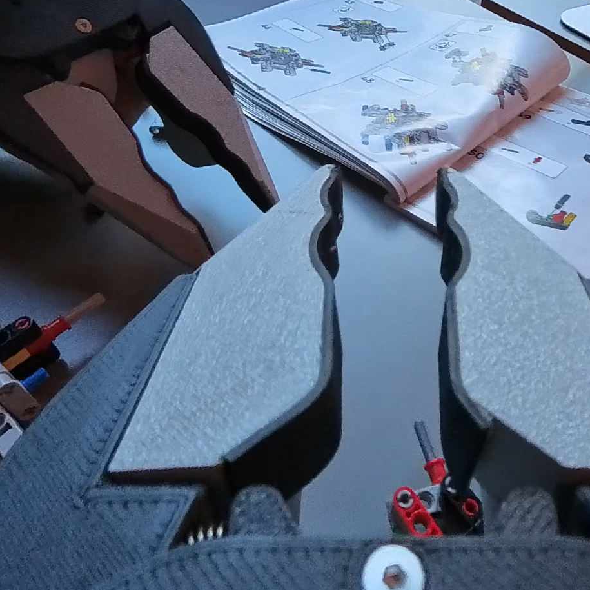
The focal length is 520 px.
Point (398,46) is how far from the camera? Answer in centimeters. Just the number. 38.0
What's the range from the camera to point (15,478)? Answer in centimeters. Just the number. 7.3
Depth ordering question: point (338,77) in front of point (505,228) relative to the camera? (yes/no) No.
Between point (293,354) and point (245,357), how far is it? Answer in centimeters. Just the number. 0.7
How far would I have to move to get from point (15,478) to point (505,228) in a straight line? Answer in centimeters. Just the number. 8.8
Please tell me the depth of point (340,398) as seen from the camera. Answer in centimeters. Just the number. 8.3
